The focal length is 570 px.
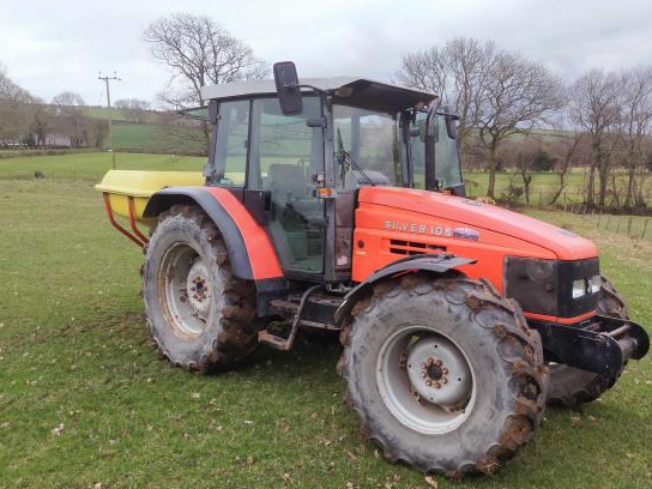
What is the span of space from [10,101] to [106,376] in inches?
1726

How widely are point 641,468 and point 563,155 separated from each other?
42262mm

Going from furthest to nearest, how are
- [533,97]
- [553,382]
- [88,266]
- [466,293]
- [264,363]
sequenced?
[533,97], [88,266], [264,363], [553,382], [466,293]

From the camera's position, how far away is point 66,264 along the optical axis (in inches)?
399

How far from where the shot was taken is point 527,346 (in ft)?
10.1

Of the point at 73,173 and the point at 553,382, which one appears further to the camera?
the point at 73,173

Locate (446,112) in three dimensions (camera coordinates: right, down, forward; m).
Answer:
(1.08, -1.18, 5.01)

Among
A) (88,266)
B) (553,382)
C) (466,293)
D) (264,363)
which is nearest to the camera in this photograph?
(466,293)

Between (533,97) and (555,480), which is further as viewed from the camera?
(533,97)

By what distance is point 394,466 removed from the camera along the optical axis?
3488 mm

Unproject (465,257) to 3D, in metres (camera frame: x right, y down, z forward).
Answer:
(0.94, 0.08, 3.76)

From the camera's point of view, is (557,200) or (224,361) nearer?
(224,361)

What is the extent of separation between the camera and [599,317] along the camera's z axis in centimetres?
394

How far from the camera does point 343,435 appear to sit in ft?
12.8

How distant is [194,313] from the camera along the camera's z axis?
5437mm

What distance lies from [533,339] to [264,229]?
2.43 m

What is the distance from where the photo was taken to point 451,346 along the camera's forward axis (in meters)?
3.48

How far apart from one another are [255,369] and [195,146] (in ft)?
98.5

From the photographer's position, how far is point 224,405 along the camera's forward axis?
14.3ft

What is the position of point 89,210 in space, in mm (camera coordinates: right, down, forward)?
(-8407, -1218, 20341)

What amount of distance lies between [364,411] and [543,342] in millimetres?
1213

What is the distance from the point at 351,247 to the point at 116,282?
5.62 meters
